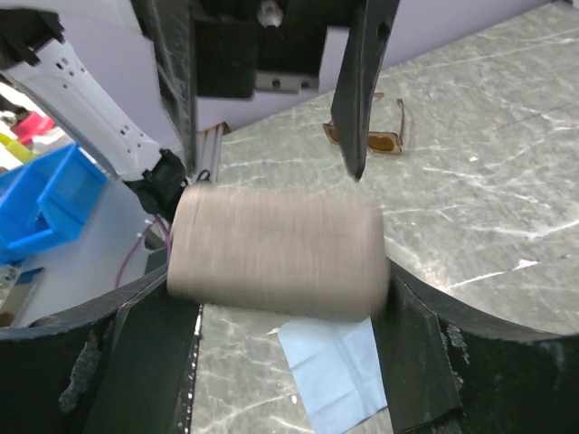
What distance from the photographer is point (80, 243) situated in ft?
2.49

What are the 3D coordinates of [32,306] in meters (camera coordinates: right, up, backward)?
(-0.518, -0.179, -0.690)

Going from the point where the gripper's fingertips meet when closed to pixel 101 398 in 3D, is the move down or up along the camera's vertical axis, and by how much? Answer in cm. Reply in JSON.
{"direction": "down", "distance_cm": 2.0}

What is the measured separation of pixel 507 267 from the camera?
15.46 inches

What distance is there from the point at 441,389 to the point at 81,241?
850 mm

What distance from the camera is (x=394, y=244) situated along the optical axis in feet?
1.53

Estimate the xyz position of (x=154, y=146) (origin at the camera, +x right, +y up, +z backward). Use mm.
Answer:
(-219, 106, -546)

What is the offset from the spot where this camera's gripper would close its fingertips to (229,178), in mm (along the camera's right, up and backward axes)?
(-127, 91, -558)

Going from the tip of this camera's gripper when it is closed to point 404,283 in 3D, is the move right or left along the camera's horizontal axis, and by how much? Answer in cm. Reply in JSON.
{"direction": "right", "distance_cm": 3.7}

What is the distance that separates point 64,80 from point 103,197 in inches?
18.73

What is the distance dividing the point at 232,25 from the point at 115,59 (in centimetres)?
65.3

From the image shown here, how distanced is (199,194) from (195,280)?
30mm

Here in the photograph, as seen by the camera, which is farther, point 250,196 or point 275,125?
point 275,125

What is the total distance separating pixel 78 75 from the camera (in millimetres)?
443

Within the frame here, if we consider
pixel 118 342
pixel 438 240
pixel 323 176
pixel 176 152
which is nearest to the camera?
pixel 118 342

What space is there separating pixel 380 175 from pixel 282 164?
0.649 ft

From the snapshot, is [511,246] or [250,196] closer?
[250,196]

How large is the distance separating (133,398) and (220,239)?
1.88 inches

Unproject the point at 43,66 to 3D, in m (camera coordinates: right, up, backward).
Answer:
(-0.293, 0.172, -0.409)

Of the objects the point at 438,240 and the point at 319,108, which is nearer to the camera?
the point at 438,240

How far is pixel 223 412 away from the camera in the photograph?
1.358 ft

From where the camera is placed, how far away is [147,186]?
0.54m

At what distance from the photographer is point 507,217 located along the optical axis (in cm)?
42.9

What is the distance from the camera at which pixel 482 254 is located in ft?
1.35

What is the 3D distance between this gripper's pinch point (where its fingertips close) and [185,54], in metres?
0.11

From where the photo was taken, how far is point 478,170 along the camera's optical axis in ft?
1.60

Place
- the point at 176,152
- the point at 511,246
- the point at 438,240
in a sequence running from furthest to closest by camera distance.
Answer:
the point at 176,152, the point at 438,240, the point at 511,246
